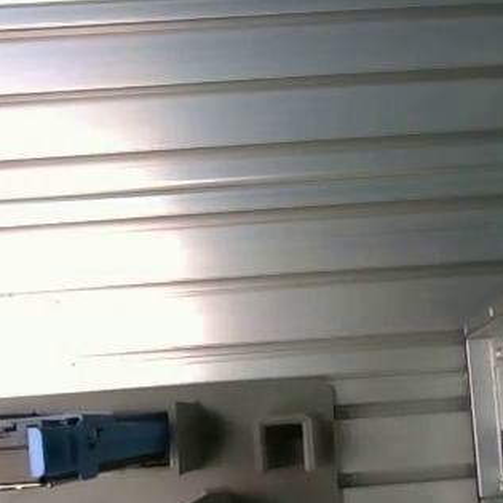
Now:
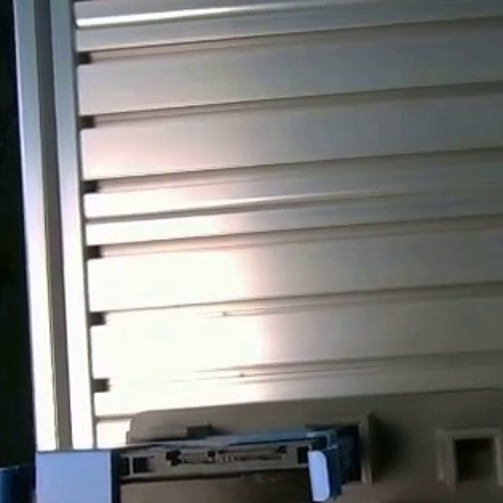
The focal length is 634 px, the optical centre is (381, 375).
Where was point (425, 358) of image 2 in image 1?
[253, 347]
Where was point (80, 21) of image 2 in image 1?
out of view
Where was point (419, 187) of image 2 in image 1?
[249, 178]
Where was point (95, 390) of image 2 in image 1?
out of view
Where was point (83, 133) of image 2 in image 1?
out of view
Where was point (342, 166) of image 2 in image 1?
[173, 157]
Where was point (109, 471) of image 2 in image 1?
out of view
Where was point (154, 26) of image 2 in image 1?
out of view
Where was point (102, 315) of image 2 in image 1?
out of view
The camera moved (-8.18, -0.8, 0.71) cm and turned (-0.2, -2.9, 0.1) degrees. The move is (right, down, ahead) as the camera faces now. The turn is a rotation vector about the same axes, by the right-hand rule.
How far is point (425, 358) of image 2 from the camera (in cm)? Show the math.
Same point in image 1: (253, 347)
Lens distortion: small
Without the rotation = (253, 347) rotated by (0.2, 2.9, -0.1) degrees = (286, 345)
Disparity in x = 286 − 425 = -139 px
Pixels from centre = 286 − 381 = -95 px
Depth = (focal length × move right − pixels from centre × move ahead) ÷ disparity = (634 × (-8.18) − (-95) × 0.71) ÷ (-139) = (-5186.12 − (-67.45)) ÷ (-139) = -5118.67 ÷ (-139) = 36.8 cm
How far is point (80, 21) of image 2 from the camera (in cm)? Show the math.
Same point in image 1: out of view, so can't triangulate
Estimated depth ≈ 37.8 cm
